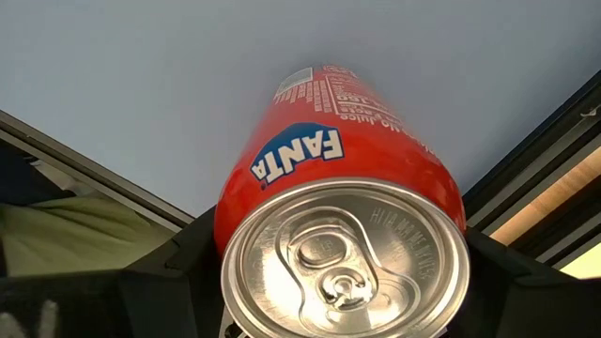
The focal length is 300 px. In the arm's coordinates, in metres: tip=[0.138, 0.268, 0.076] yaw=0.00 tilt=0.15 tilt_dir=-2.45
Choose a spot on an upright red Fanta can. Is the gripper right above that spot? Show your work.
Upright red Fanta can: pixel (340, 225)
Going straight down, the gripper lands at: (331, 221)
Offset right in the image ≈ 0.002 m
Offset up in the image ≈ 0.025 m
Image right, in the arm's axes = (cos(yaw), sin(yaw)) = (cos(0.00), sin(0.00)) = (1.000, 0.000)
Image up, in the arm's axes = (-sin(yaw), cos(yaw)) = (0.000, 1.000)
Move = offset right × image right + offset up × image up = 0.002 × (1.000, 0.000) + 0.025 × (0.000, 1.000) = (0.002, 0.025) m
Target = tip + move = (0.138, 0.268) + (0.002, 0.025) = (0.140, 0.293) m
Distance to move = √(0.002² + 0.025²) = 0.025 m
Lined up (within 0.02 m)? 0.025 ≥ 0.02, so no
